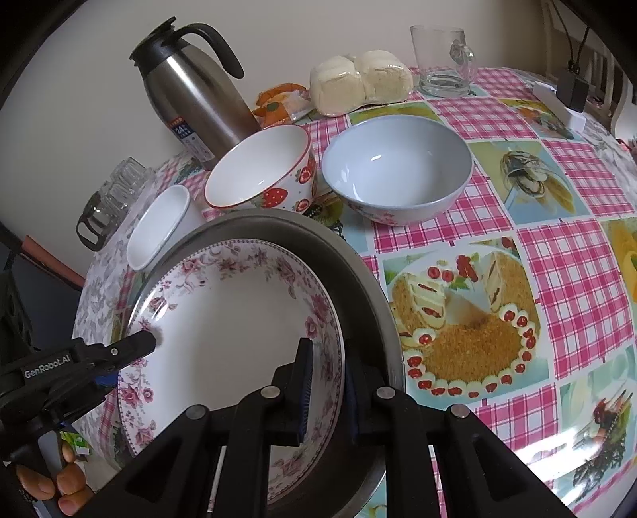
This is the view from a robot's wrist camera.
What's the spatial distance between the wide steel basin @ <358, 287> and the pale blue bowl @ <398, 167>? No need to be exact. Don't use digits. five inches
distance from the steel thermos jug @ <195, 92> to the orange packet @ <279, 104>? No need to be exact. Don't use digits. five inches
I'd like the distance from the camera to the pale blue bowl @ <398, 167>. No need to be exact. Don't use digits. seven inches
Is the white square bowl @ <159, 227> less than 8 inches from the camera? no
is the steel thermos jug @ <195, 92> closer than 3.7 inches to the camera no
